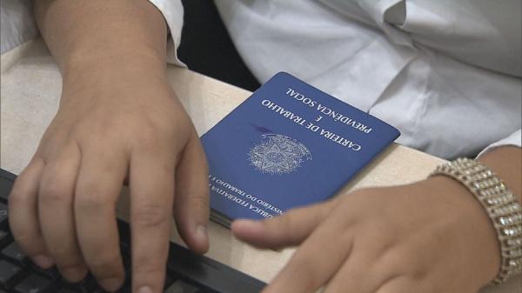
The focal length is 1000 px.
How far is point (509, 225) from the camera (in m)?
0.49
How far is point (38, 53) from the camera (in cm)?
63.5
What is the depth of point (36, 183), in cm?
48.6
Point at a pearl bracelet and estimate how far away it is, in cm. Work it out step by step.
Position in the image: (494, 209)
Edge pixels: (465, 158), (521, 271)
Size in pixels = √((521 − 465)² + (271 − 158)²) = 126 px
Physical size ≈ 6.3 cm
Distance from the camera = focal length × physical size / size in pixels = 1000 × 6.3 / 126 = 50.0 cm
